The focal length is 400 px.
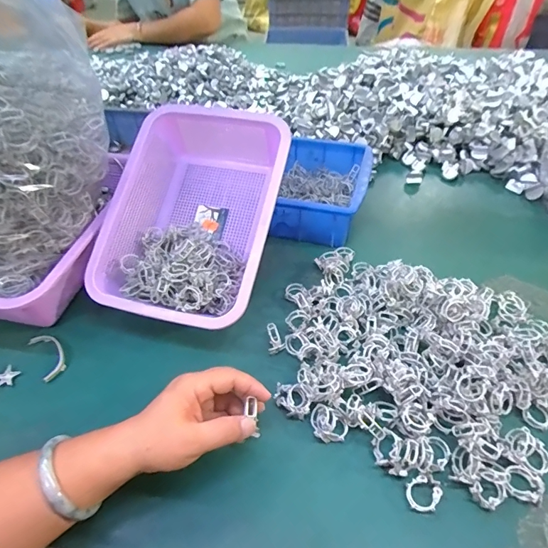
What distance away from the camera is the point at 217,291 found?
427 millimetres

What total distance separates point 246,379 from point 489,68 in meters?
0.81

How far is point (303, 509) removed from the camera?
0.34m

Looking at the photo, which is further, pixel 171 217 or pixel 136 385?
pixel 171 217

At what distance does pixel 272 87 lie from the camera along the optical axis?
0.91 m

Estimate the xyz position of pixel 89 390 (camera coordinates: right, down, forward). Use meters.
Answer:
(-0.196, 0.124, 0.417)

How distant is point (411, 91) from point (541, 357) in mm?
536

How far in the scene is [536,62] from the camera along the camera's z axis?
78.7 cm

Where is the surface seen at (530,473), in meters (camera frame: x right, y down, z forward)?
(0.220, 0.171, 0.340)

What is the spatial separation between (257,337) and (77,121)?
0.990ft

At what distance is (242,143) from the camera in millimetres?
524

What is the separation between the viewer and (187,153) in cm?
54.0

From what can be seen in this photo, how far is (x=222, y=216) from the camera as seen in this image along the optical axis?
1.717ft

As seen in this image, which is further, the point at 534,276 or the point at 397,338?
the point at 534,276

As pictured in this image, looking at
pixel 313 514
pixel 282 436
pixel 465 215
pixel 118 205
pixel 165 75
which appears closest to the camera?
pixel 313 514

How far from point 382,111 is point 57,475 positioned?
0.71 m

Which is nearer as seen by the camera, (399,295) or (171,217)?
(399,295)

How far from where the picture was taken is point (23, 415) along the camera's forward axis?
15.49 inches

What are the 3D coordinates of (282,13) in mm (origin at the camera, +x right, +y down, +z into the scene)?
(51, -1584, 2444)

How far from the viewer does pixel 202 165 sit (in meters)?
0.56

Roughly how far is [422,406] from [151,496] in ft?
0.83

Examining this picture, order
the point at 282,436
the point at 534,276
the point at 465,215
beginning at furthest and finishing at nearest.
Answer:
the point at 465,215, the point at 534,276, the point at 282,436

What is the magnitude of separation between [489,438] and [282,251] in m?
0.32
